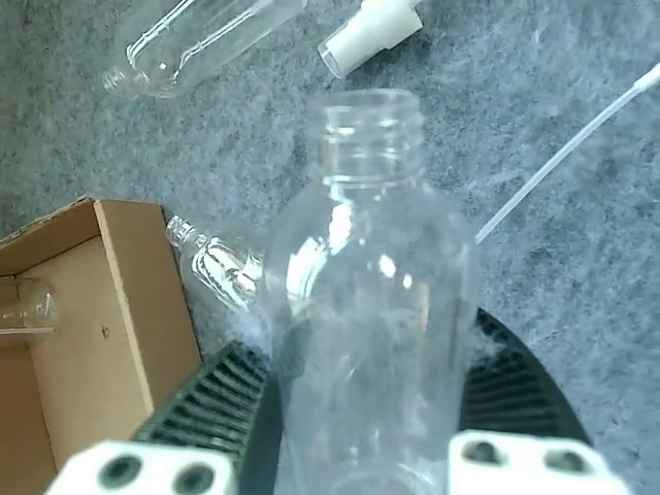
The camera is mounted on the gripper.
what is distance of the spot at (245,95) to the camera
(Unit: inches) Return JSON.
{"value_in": 9.2}
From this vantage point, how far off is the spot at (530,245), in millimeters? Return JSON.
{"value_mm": 182}
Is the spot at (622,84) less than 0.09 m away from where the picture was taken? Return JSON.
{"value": false}
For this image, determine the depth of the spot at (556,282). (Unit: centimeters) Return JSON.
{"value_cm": 17.8}
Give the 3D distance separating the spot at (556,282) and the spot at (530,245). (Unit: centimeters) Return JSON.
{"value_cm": 1.6}
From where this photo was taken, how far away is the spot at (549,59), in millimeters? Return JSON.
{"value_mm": 176}
